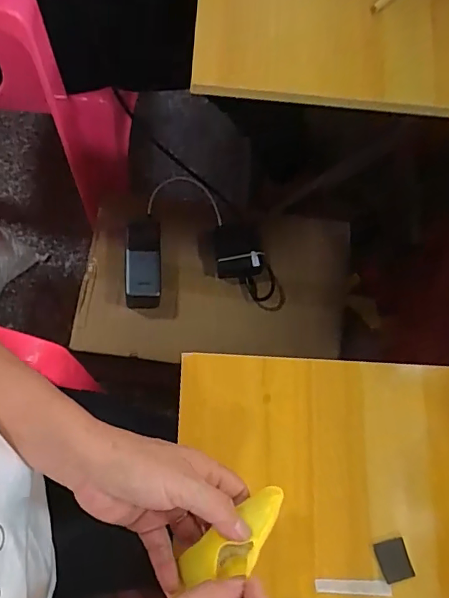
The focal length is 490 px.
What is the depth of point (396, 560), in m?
0.384
